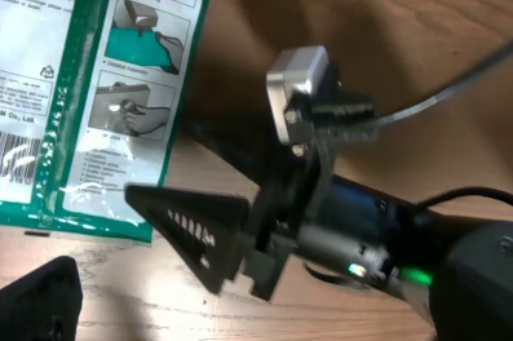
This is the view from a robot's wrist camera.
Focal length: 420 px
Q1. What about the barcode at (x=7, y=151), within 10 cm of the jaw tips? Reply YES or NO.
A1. NO

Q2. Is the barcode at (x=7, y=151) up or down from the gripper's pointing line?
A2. down

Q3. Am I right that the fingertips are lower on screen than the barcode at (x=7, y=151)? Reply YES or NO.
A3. YES

